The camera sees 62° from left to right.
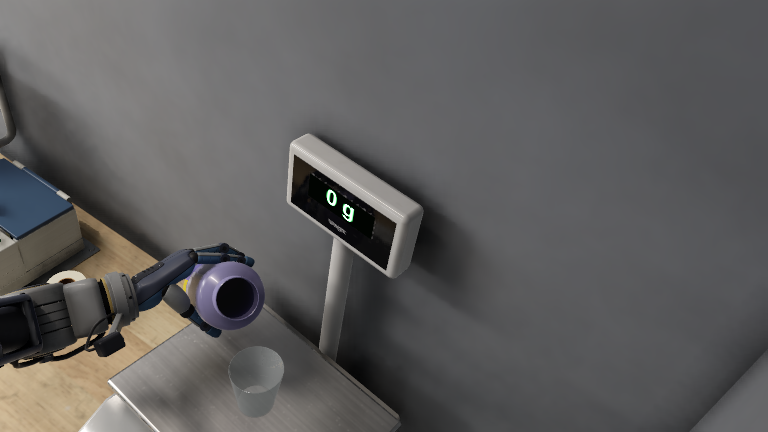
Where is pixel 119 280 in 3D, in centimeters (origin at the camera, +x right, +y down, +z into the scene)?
(-30.4, 7.4, 73.1)

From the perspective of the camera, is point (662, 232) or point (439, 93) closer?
point (662, 232)

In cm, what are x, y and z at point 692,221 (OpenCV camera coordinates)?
(27.0, 0.5, 55.6)

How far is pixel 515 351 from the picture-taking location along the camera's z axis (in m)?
0.767

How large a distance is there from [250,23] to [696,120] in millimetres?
481

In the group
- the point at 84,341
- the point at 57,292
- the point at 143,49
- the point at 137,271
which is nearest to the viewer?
the point at 57,292

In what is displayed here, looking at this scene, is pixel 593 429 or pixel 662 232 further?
pixel 593 429

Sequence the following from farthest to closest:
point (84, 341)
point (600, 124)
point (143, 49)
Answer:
point (84, 341), point (143, 49), point (600, 124)

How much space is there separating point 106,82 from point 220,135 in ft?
0.763

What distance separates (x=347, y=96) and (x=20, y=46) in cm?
67.0

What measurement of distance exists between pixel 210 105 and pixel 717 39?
0.609 metres

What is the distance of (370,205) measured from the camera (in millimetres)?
694

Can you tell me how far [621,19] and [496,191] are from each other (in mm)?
215

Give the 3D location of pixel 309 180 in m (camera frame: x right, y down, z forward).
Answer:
(-0.087, -0.042, 0.744)

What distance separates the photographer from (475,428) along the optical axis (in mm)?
894

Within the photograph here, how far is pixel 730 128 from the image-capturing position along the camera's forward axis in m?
0.498

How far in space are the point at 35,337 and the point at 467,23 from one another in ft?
1.748

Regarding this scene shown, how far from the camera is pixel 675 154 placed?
1.749 ft

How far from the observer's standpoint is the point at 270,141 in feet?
2.679

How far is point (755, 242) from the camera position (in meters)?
0.534

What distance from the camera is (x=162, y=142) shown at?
0.958 metres

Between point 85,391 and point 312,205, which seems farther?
point 85,391

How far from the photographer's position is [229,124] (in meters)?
0.845
